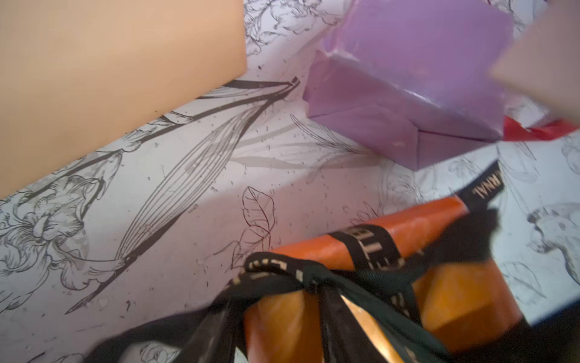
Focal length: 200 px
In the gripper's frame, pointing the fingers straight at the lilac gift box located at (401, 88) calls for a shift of 85 millimeters to the right and 76 millimeters up.
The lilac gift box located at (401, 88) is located 146 millimeters from the end effector's fingertips.
